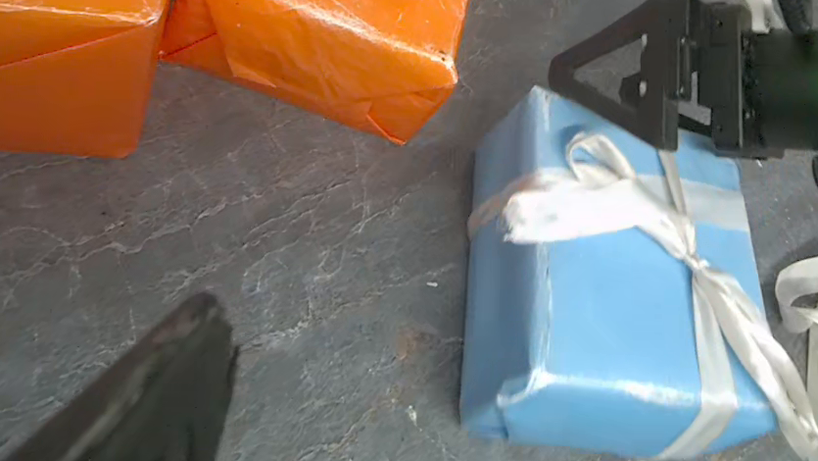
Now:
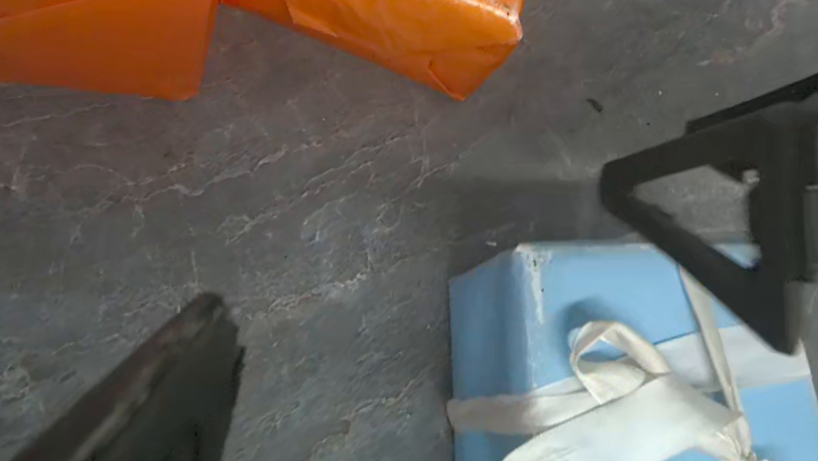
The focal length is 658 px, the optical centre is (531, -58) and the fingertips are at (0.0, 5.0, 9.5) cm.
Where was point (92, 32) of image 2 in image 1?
[29, 94]
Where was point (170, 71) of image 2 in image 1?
[108, 128]
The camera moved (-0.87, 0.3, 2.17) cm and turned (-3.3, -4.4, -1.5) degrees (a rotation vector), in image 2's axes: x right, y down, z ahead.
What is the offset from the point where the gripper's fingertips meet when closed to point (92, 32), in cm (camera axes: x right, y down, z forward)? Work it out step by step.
Same point in image 1: (29, 94)
Lens distortion: small
Without the rotation = (29, 94) rotated by (3.3, 4.4, 1.5) degrees = (106, 36)
Shift in x = 106 - 92 = 14 px
Pixels from centre = 106 - 531 = -425 px
Depth = (focal length · move right - pixels from centre · move ahead) / shift = (658 · (-0.87) - (-425) · 2.17) / 14 = (-572.46 - (-922.25)) / 14 = 349.79 / 14 = 25.0 cm
Right of the camera ≈ -16.7 cm
Down from the camera ≈ 3.2 cm
Offset = (right, down, depth) - fingertips = (-16.7, 3.2, 25.0) - (0.0, 5.0, 9.5) = (-16.7, -1.8, 15.5) cm
If I closed now, would that point be between the fingertips? no
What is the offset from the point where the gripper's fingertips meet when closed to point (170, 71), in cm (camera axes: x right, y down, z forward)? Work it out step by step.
Same point in image 1: (108, 128)
Lens distortion: small
Without the rotation = (108, 128) rotated by (3.3, 4.4, 1.5) degrees = (177, 71)
Shift in x = 177 - 170 = 7 px, too small to triangulate
Depth by eye ≈ 27.9 cm
Right of the camera ≈ -15.3 cm
Down from the camera ≈ 5.1 cm
Offset = (right, down, depth) - fingertips = (-15.3, 5.1, 27.9) - (0.0, 5.0, 9.5) = (-15.3, 0.1, 18.4) cm
If I closed now, would that point be between the fingertips? no
